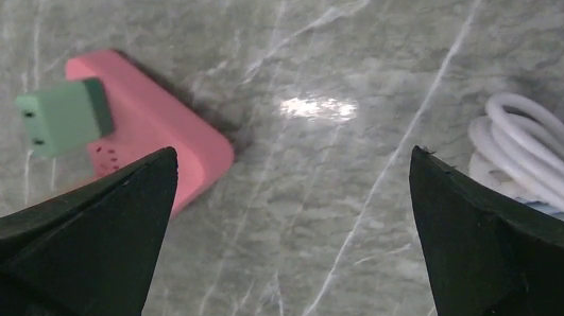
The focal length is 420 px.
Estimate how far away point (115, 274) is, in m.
0.104
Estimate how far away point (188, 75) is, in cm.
30.0
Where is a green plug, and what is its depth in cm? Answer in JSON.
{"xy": [64, 113], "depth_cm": 25.4}
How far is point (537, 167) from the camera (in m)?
0.199
